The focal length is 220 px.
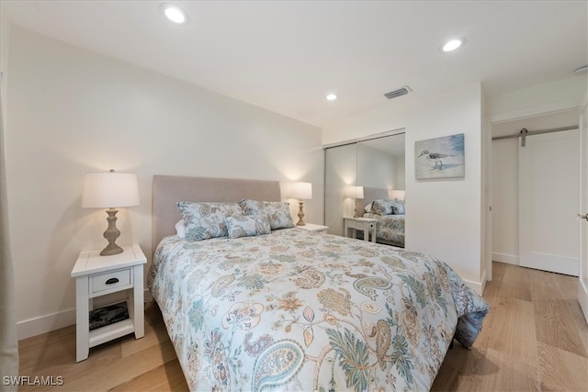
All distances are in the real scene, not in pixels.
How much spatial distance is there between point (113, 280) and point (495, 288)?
3.90m

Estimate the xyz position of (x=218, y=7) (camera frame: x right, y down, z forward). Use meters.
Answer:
(-0.51, -1.27, 1.48)

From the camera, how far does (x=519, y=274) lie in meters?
3.06

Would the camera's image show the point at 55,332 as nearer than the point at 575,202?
Yes

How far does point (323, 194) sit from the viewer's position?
410cm

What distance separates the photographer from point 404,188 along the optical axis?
9.70 feet

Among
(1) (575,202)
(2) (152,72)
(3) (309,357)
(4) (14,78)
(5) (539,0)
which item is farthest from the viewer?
(1) (575,202)

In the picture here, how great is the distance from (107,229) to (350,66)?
271cm

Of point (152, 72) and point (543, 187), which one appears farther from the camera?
point (543, 187)

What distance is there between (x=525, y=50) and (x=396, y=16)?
1280 millimetres

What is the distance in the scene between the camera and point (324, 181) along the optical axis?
13.5 feet

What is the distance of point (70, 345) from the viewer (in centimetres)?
162

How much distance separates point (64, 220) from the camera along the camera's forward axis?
1843mm

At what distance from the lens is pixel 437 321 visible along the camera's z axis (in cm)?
122

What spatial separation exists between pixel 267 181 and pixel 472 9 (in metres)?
2.54

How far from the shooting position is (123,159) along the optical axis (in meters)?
2.11

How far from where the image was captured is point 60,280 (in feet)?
6.00

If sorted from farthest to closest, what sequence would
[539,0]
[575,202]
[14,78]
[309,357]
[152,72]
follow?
[575,202]
[152,72]
[14,78]
[539,0]
[309,357]

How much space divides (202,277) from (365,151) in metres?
3.01

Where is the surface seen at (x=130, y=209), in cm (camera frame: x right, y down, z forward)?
(-159, 13, 213)

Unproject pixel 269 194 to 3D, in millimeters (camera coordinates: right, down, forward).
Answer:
(-347, -26, 3131)

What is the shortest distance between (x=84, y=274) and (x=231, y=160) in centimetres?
180
